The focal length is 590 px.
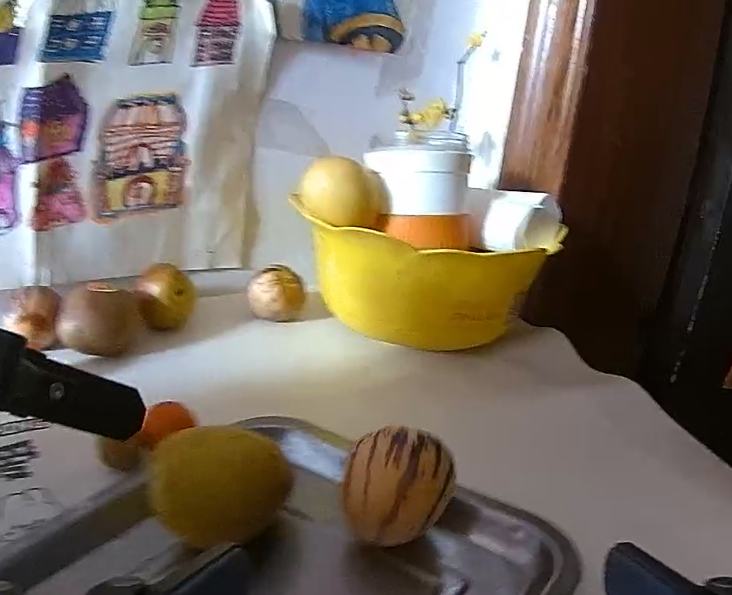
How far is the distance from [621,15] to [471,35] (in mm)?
150

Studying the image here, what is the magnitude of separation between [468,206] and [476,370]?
0.129 metres

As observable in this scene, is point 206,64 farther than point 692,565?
Yes

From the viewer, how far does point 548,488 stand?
31.4 centimetres

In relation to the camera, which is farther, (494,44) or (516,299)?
(494,44)

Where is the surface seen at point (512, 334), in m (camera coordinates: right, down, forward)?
(0.128, 0.031, 0.505)

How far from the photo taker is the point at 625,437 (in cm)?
36.9

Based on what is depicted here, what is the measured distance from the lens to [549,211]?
0.461 metres

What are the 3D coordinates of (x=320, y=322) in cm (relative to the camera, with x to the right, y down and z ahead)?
(-3.9, 2.1, 49.9)

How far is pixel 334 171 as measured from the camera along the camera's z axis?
42.1 centimetres

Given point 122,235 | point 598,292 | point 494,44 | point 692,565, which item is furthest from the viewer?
point 598,292

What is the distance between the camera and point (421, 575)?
237mm

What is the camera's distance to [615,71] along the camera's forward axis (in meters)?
0.484

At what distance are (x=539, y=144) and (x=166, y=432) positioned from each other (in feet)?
1.291

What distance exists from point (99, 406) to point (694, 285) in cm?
65.3

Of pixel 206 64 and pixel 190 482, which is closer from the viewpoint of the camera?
pixel 190 482

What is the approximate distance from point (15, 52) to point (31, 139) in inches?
2.92

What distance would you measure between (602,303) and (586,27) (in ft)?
0.955

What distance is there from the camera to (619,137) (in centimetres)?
51.7

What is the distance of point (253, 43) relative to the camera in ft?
1.545

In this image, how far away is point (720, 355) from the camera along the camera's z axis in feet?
2.165

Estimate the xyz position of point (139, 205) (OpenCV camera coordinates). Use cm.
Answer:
(-19.1, -8.3, 47.2)

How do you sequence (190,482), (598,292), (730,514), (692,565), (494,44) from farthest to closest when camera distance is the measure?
1. (598,292)
2. (494,44)
3. (730,514)
4. (692,565)
5. (190,482)
